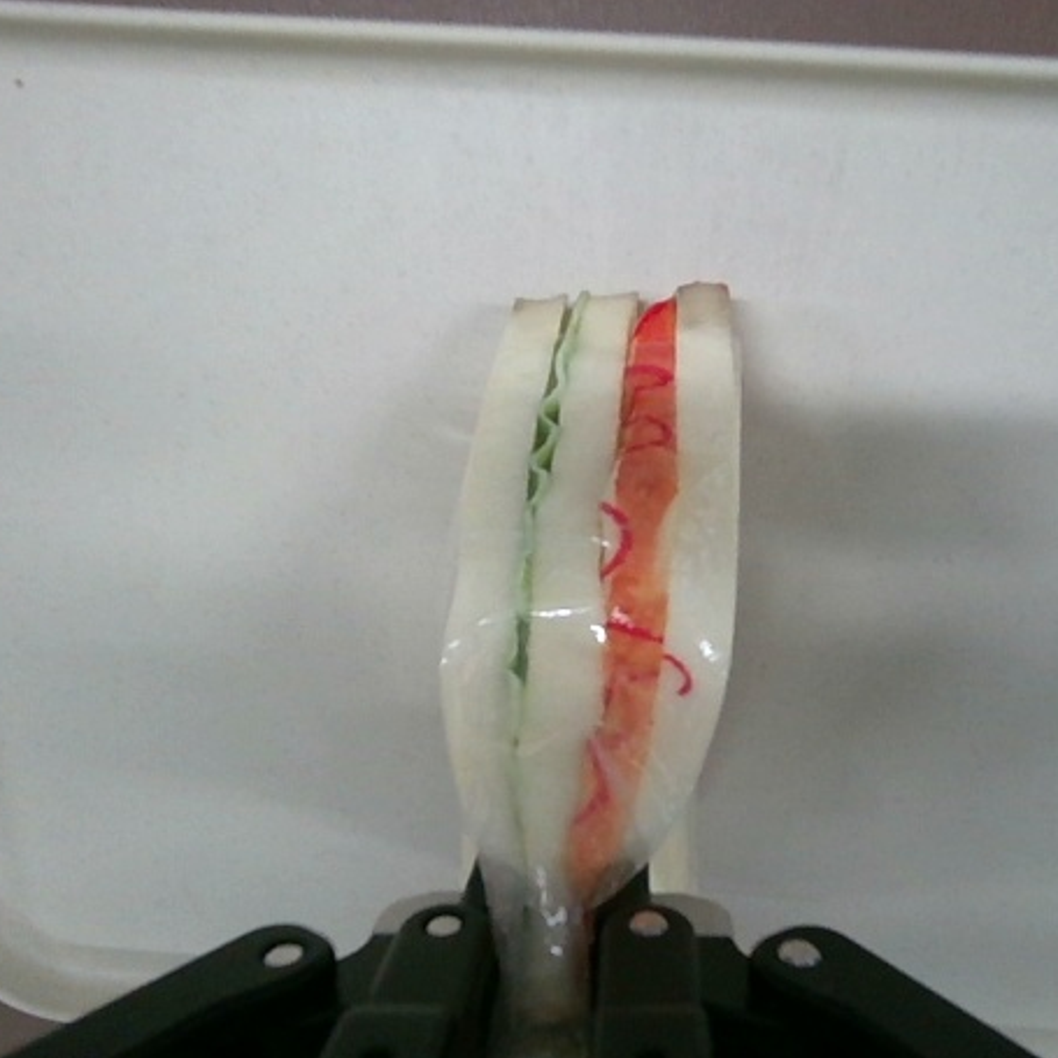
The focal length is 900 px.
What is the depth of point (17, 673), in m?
0.243
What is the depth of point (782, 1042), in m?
0.105
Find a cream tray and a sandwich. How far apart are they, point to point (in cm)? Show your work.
Cream tray: at (173, 461), depth ≈ 22.1 cm
Sandwich: at (594, 610), depth ≈ 13.4 cm
Gap across the image ≈ 11.3 cm
Depth gap = 22.1 − 13.4 = 8.7 cm
Distance = √(gap across the image² + depth gap²) = √(11.3² + 8.7²) = 14.3 cm
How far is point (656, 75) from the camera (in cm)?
18.8
